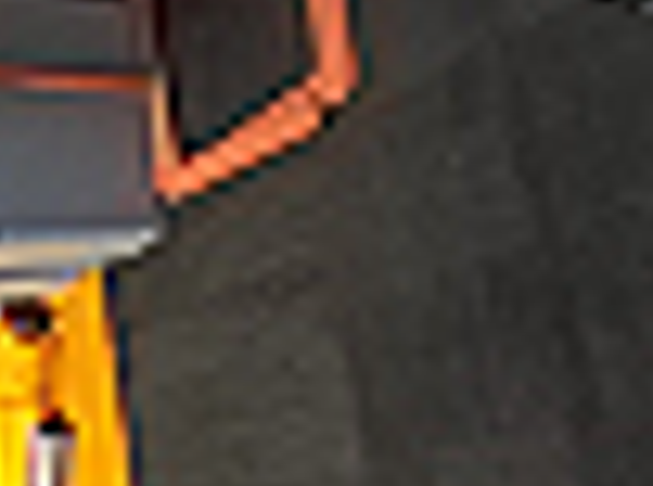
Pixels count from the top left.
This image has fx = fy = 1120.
Find the real distance, not the image one, between the spot at pixel (32,198) and the spot at (57,441).

Estimated: 0.69 meters.

Can you tell how far the spot at (57,441) is from the camera?

2.19 meters.

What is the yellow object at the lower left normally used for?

Unclear; too little of it is visible

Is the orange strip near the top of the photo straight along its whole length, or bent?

Bent at an angle

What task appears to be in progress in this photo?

The task cannot be determined, as the view is blurred and shows only parts of objects beside a dark surface.

How far does the camera sit from the spot at pixel (32,198)?

1.69 meters.

